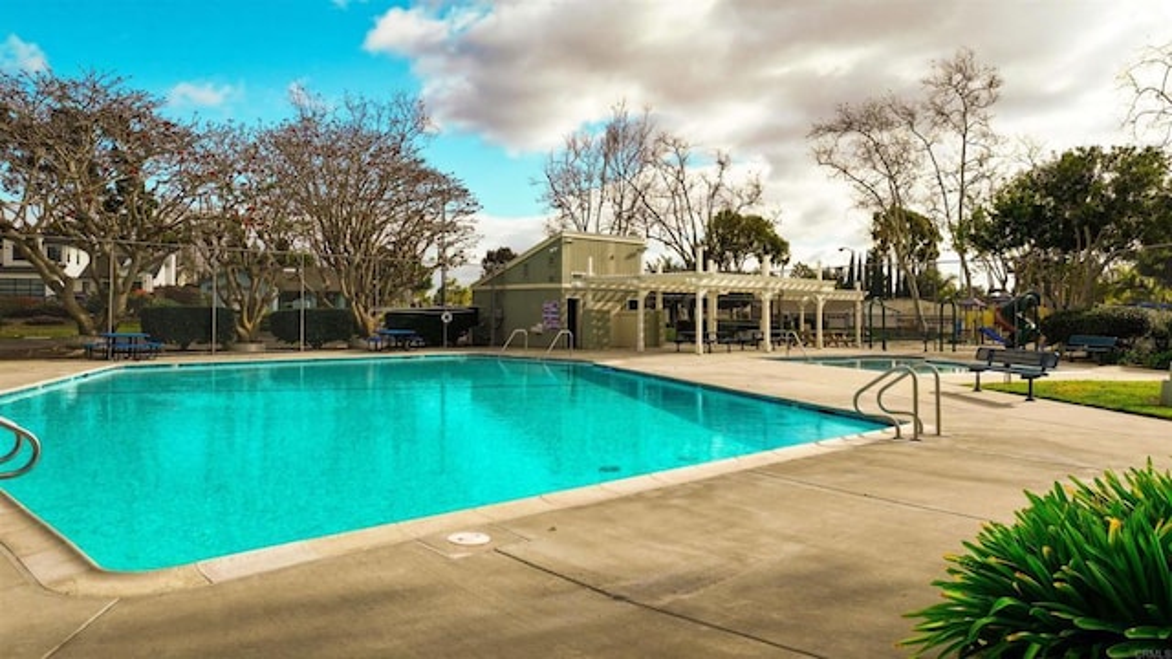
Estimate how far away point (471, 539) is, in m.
3.967
